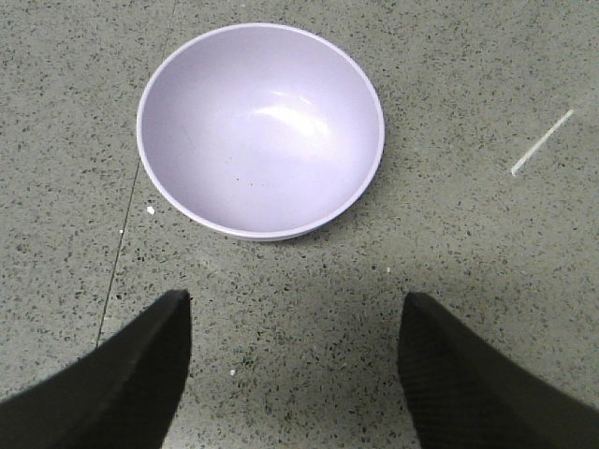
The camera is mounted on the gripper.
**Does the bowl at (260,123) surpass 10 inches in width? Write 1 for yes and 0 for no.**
0

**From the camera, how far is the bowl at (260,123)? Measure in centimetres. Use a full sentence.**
The bowl at (260,123) is at a depth of 30.2 centimetres.

